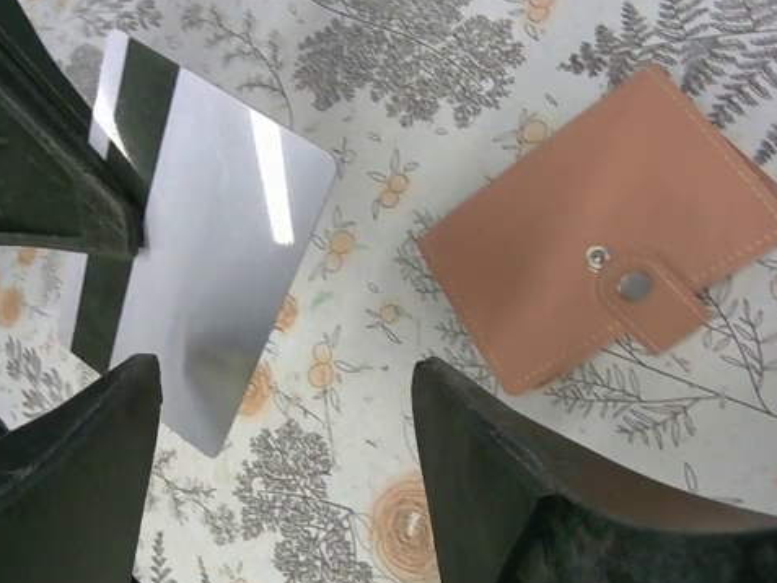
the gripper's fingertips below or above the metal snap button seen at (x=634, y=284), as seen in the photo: below
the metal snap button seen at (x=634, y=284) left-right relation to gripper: right
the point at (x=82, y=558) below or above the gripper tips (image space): below
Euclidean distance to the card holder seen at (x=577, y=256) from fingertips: 14.0 centimeters
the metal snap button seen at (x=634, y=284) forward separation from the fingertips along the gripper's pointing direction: 6.7 centimeters
